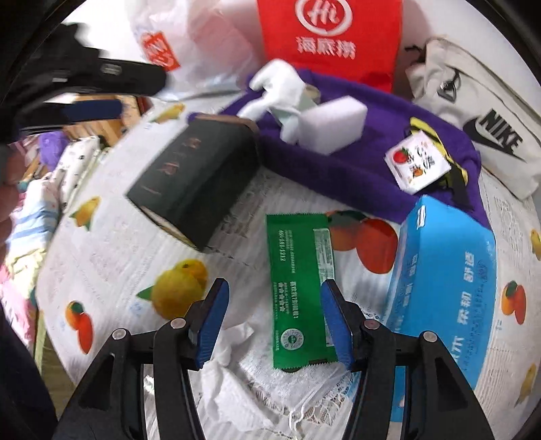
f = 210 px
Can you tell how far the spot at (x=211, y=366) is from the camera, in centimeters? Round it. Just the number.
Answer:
14
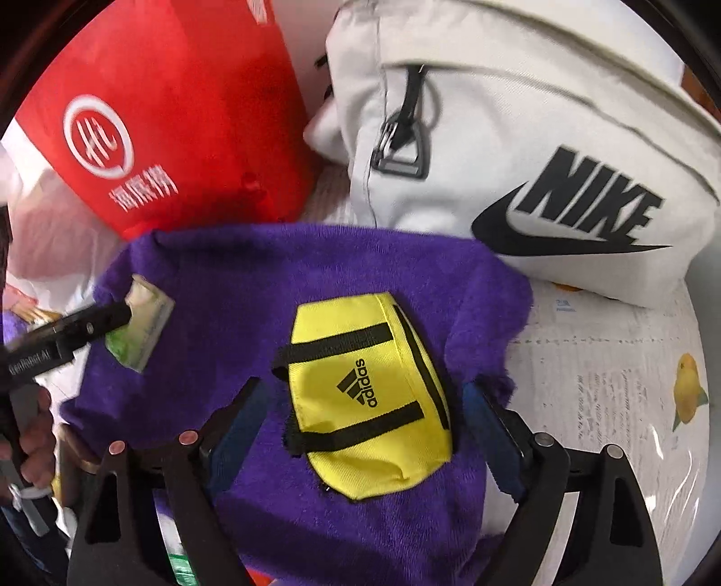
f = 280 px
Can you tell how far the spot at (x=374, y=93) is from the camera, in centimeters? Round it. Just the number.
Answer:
12
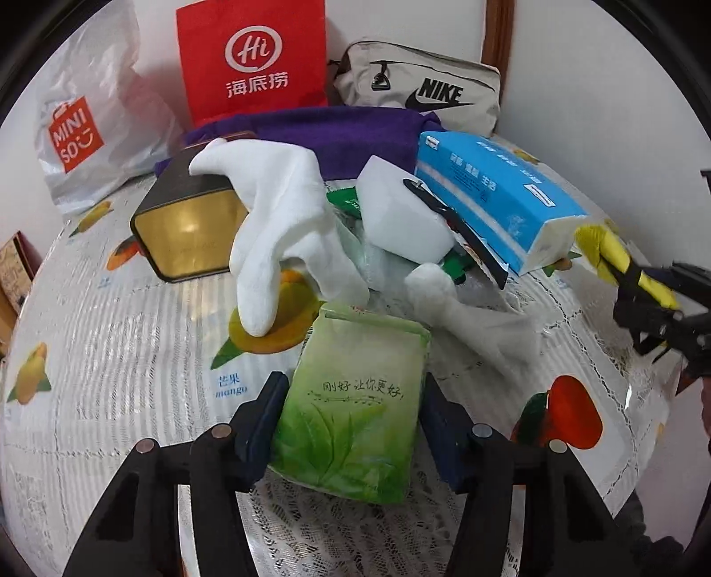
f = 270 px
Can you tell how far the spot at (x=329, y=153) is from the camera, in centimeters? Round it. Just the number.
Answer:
23
